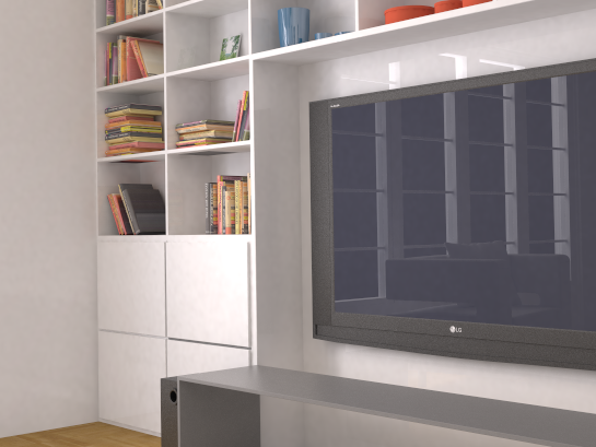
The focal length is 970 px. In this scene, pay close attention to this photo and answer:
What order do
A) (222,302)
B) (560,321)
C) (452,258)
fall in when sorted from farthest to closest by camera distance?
1. (222,302)
2. (452,258)
3. (560,321)

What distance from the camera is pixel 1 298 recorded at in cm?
497

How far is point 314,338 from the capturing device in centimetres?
438

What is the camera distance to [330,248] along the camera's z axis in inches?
169

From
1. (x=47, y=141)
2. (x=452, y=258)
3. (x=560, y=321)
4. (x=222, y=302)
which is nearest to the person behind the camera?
(x=560, y=321)

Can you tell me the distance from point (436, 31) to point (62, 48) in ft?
7.64

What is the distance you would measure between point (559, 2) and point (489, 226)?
86 centimetres

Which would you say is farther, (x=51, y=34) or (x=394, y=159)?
(x=51, y=34)

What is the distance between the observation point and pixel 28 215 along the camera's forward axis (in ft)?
16.6

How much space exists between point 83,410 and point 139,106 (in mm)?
1675

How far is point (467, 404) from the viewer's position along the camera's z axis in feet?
10.8

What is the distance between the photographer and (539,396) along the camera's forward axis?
142 inches

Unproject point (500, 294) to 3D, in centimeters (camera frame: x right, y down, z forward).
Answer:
(76, 27, 363)

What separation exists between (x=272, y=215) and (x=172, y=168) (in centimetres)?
73

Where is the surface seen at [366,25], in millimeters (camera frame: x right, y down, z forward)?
(279, -800, 3903)

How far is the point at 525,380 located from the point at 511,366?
8cm

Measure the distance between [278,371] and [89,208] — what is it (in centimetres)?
173

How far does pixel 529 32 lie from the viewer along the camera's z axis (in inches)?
142

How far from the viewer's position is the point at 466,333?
12.3ft

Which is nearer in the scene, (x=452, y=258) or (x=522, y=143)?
(x=522, y=143)

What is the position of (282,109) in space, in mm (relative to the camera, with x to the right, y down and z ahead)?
(-71, -526, 4473)

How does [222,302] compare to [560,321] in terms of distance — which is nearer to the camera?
[560,321]

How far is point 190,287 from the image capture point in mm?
4691
